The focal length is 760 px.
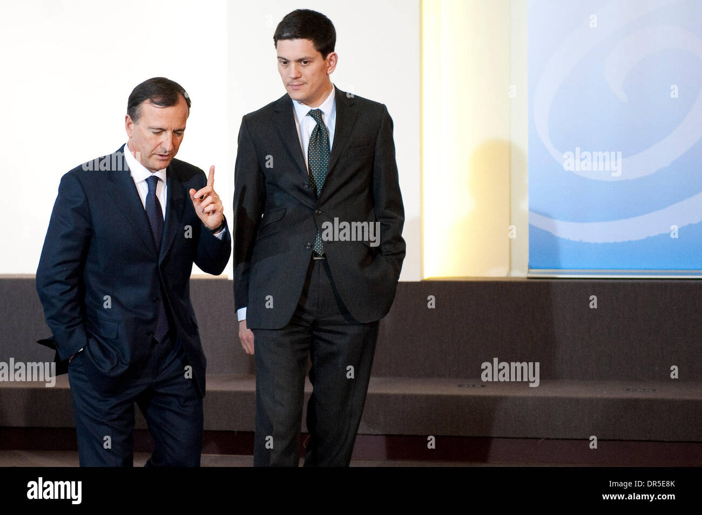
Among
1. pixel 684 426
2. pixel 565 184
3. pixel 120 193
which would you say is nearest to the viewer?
pixel 120 193

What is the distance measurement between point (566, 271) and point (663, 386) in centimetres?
89

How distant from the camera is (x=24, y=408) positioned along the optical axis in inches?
165

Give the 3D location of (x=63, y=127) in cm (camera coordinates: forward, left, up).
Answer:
(499, 188, 86)

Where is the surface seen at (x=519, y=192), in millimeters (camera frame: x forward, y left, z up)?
(4680, -1035, 397)

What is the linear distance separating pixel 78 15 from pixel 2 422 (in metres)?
2.60

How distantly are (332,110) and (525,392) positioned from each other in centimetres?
207

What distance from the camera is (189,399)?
2.44 m

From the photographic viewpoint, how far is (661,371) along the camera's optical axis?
4.27 m

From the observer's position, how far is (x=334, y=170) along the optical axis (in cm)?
253

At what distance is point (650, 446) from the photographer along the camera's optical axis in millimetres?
3854

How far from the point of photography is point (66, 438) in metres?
4.26

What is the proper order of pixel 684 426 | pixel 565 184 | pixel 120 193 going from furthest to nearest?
pixel 565 184, pixel 684 426, pixel 120 193

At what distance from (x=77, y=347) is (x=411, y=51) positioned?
9.09 ft

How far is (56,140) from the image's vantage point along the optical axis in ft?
16.4

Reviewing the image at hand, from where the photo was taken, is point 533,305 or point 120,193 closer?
point 120,193

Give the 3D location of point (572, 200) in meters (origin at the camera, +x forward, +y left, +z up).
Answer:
(4.65, -1.36, 0.35)

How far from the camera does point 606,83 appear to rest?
4633 mm

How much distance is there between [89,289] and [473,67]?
3078mm

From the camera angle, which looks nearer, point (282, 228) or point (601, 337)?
point (282, 228)

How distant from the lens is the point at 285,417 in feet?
8.09

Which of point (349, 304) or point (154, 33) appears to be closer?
point (349, 304)

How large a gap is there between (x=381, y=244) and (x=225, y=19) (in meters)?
2.92
